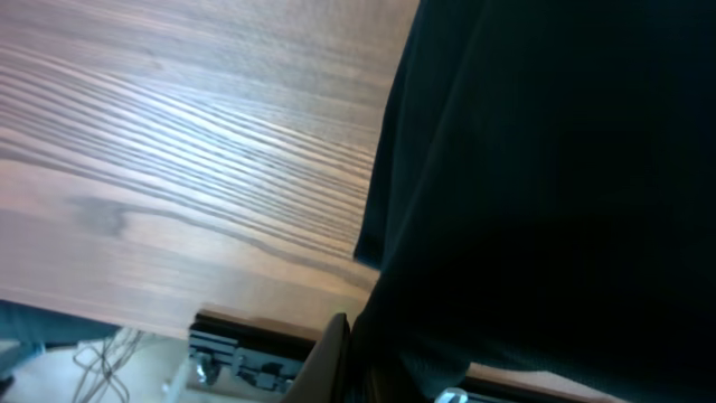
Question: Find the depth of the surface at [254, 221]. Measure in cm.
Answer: 29 centimeters or so.

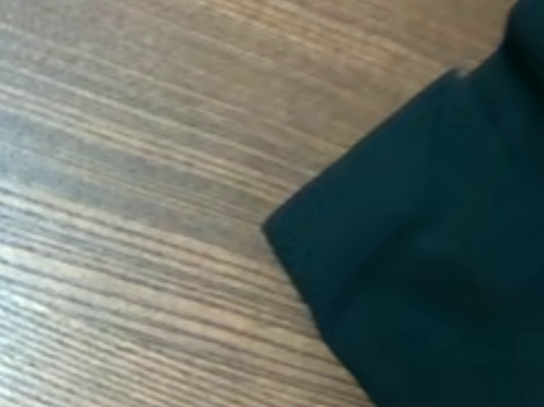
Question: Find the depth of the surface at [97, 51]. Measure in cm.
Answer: 20 centimeters or so.

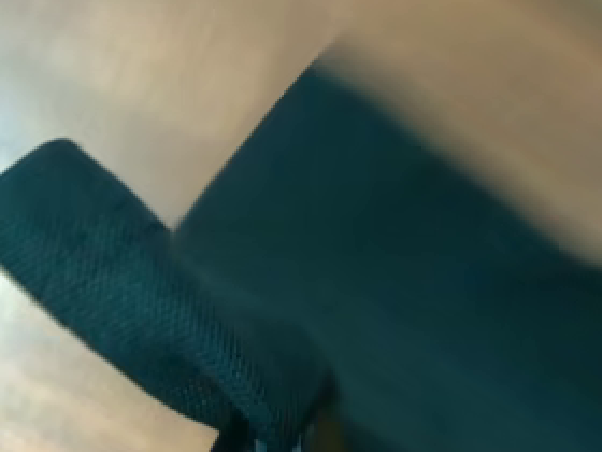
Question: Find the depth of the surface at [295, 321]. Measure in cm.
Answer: 36 centimeters or so.

